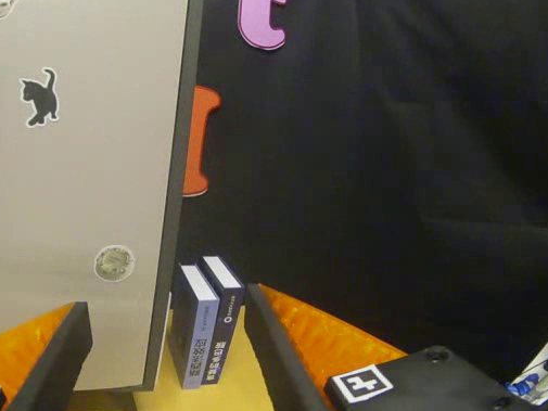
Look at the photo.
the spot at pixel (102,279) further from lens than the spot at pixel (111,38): Yes.
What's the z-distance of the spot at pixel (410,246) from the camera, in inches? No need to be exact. 38 in.
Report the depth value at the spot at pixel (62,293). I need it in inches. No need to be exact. 12 in.
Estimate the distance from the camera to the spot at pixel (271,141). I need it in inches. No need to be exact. 36 in.
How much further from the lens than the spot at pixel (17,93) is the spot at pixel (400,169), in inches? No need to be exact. 30 in.
